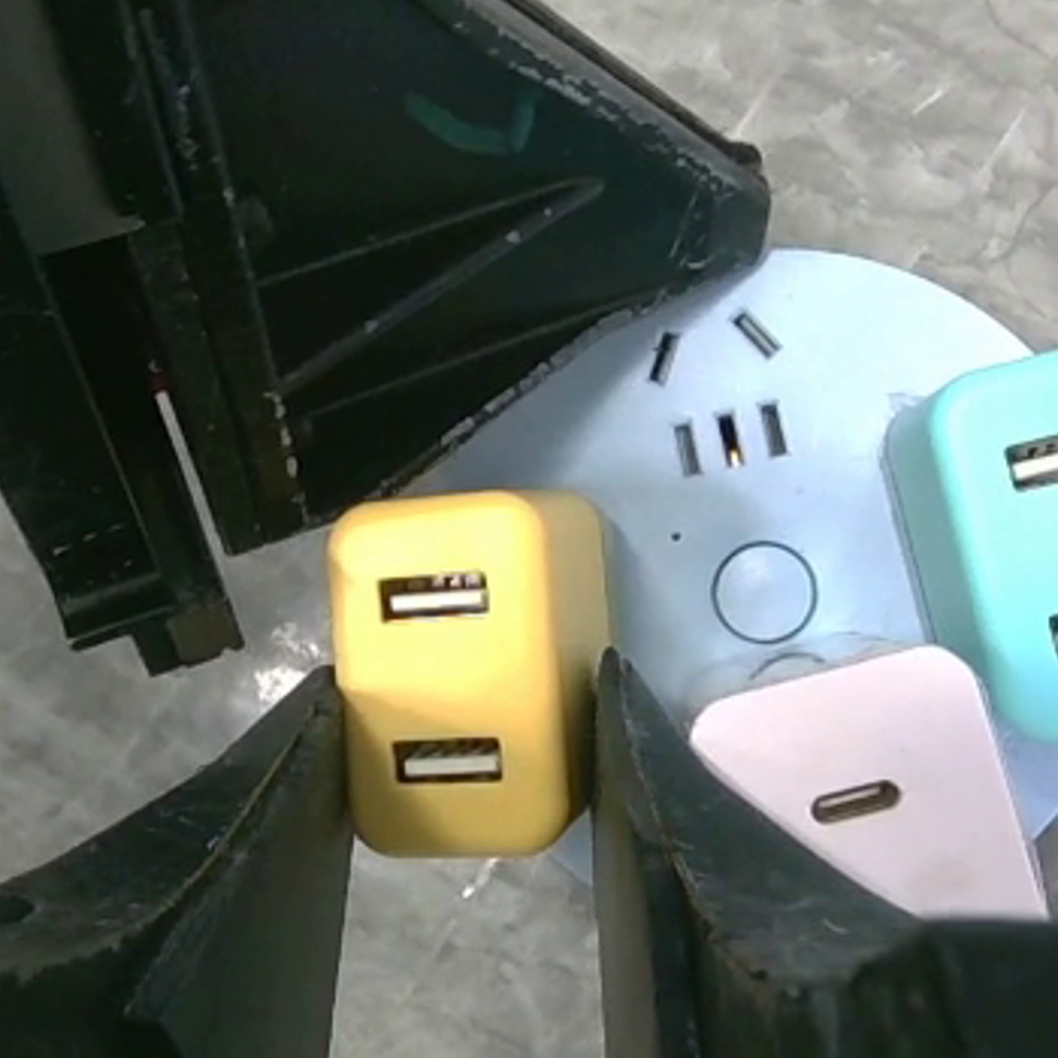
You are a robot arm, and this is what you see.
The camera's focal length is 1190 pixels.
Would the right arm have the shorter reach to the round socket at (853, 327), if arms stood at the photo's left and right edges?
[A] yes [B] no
A
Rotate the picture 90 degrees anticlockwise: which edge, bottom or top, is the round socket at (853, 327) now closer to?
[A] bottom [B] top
B
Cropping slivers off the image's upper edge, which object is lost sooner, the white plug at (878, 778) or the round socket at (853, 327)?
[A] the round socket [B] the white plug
A
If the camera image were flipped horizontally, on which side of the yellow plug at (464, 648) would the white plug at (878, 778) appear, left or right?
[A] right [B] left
B
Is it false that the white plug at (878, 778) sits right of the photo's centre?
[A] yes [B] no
B
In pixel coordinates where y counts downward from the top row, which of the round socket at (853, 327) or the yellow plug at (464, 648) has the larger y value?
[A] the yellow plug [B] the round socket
A
